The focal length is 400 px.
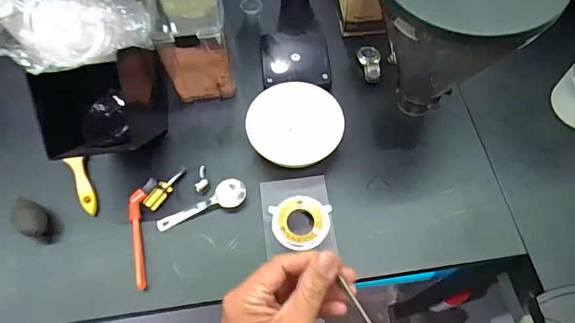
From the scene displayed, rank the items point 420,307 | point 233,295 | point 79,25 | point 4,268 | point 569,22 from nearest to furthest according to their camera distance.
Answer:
point 233,295 → point 79,25 → point 4,268 → point 569,22 → point 420,307

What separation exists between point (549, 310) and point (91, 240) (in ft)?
2.079

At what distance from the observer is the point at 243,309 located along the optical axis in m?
0.294

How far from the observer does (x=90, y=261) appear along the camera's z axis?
57.4cm

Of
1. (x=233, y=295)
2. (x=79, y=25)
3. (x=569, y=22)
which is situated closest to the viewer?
(x=233, y=295)

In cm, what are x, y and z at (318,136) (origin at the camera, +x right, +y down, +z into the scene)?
(4.6, -3.7, 58.4)

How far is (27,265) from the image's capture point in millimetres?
564

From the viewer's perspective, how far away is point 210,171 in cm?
62.1

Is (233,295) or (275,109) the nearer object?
(233,295)

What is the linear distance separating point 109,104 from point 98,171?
133 mm

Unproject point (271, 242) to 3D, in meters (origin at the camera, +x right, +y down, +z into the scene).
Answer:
(-0.023, 0.115, 0.560)

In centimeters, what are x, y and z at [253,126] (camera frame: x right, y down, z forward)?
(-5.1, -5.1, 58.7)

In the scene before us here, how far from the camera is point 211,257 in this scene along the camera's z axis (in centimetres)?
55.4

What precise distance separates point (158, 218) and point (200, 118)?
0.181 m

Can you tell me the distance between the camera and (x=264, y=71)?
68.2 centimetres

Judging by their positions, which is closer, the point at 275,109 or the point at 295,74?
the point at 275,109

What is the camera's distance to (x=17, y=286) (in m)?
0.553

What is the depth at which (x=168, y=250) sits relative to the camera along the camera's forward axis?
0.565 meters

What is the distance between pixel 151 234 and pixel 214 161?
0.142 metres

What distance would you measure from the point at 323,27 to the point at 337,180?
0.987ft

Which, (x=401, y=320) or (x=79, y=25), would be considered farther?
(x=401, y=320)

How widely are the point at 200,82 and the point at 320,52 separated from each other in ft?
0.707

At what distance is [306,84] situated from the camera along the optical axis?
0.605 meters
